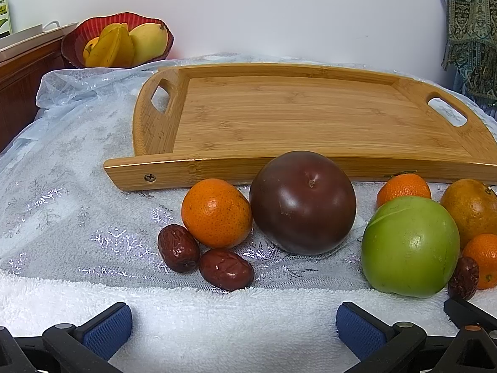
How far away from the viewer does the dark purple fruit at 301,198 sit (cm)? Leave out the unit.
16.4
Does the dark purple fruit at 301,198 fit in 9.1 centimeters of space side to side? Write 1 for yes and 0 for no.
1
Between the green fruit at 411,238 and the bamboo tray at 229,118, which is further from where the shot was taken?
bamboo tray
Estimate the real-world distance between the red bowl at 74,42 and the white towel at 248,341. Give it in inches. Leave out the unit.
24.6
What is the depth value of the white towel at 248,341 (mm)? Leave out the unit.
138
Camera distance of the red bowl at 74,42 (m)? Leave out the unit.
0.474
